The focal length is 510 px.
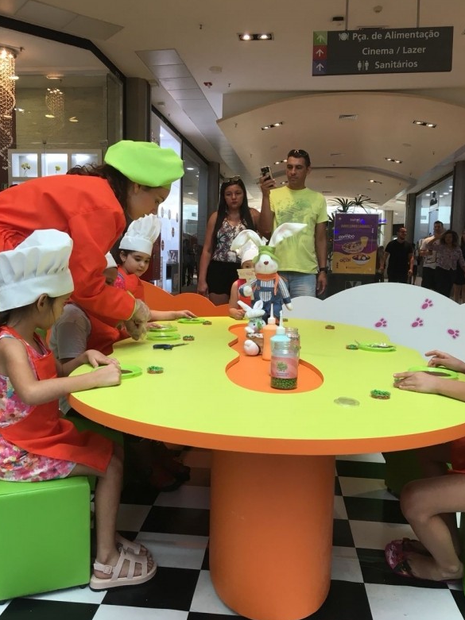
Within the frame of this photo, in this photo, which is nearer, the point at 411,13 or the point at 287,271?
the point at 287,271

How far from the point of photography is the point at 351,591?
1.66 m

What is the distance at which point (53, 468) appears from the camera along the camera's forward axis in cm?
154

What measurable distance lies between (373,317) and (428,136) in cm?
605

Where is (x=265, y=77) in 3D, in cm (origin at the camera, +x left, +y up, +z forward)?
(-41, 285, 619)

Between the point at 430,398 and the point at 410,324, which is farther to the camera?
the point at 410,324

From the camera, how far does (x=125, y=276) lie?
2605mm

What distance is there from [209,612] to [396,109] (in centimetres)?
696

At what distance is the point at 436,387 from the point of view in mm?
1400

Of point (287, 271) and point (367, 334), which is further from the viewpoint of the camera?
point (287, 271)

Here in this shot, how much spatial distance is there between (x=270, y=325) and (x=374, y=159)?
32.8ft

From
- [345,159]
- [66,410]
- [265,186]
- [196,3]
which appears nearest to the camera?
[66,410]

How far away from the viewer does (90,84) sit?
18.9 feet

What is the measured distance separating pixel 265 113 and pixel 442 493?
21.1ft

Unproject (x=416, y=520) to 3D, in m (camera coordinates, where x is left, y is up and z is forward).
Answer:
(-0.58, -0.66, 1.59)

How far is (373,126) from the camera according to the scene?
792 centimetres

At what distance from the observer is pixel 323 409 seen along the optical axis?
1251 millimetres

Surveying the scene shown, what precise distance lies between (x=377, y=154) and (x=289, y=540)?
33.0ft

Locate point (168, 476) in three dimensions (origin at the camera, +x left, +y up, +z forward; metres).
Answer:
(0.30, -0.80, 2.44)

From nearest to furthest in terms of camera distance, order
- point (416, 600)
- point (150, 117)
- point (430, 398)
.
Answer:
point (430, 398) → point (416, 600) → point (150, 117)

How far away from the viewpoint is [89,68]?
564cm

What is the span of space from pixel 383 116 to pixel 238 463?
7.04 meters

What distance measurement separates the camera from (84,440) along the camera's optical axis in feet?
5.48
